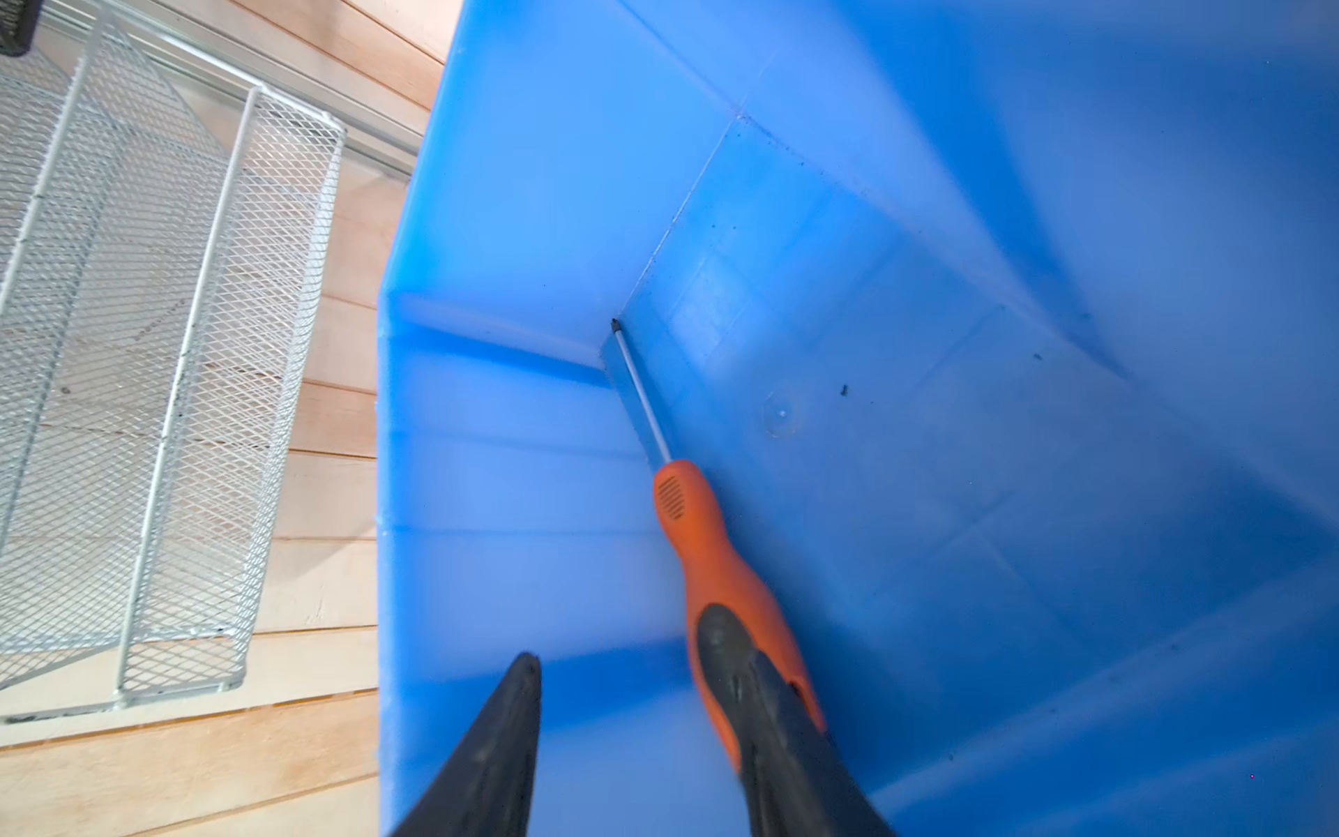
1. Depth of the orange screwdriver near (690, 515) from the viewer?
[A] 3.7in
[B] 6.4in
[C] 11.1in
B
